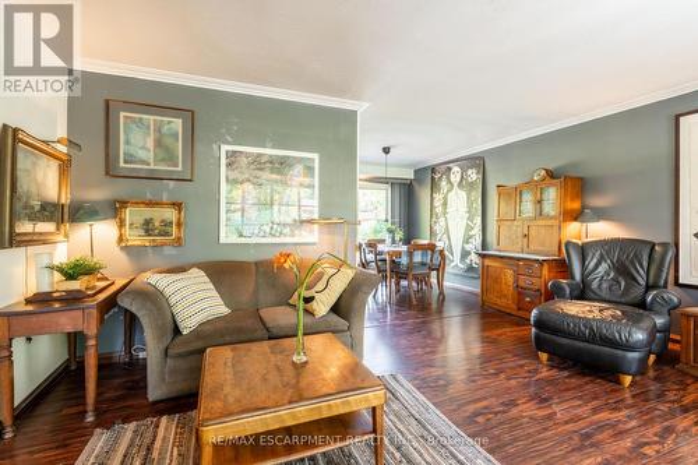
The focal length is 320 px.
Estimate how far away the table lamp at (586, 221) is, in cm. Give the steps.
Opposite edges: (596, 214), (581, 238)
True size ~ 33.3 cm
Size in the image = sqrt((596 - 581)**2 + (238 - 214)**2) = 28 px
Depth = focal length * true size / size in the image = 320 * 33.3 / 28 = 380.6 cm
